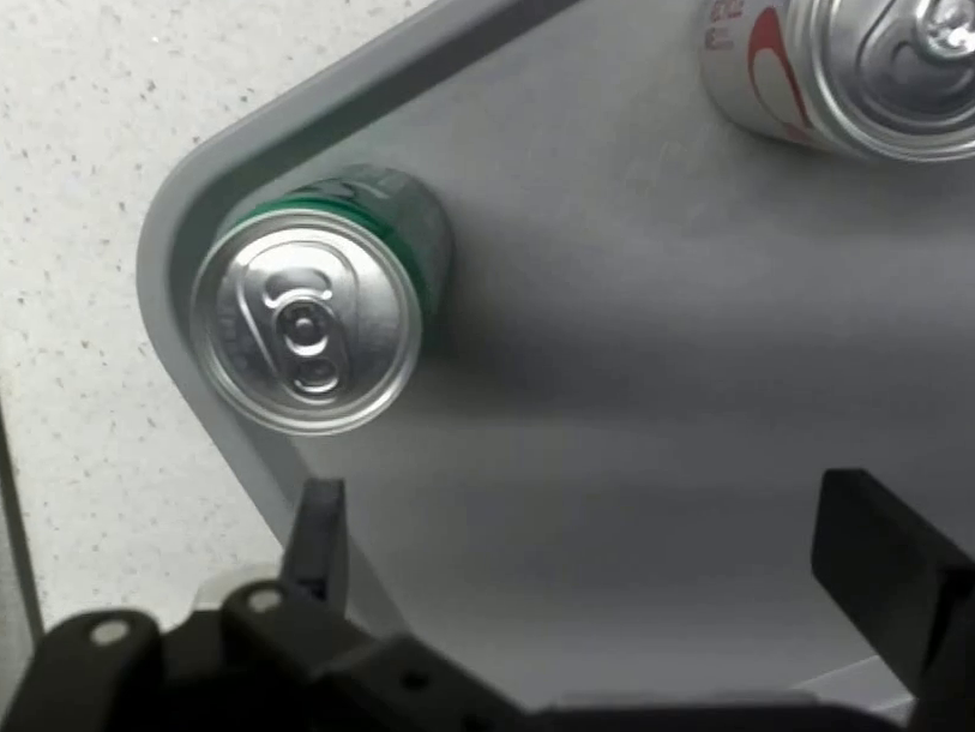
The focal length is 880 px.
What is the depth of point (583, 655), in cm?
34.9
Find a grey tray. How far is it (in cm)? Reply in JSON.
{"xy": [752, 310], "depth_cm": 29.5}
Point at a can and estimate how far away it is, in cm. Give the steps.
Pixel: (320, 280)
Endpoints: (209, 252), (424, 333)
Apparent size = sqrt((424 - 209)^2 + (333 - 252)^2) = 230 px
Real size: about 5.2 cm
Depth = focal length * real size / apparent size = 880 * 5.2 / 230 = 19.9 cm
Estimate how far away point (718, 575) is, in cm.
33.1
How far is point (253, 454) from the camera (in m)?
0.314
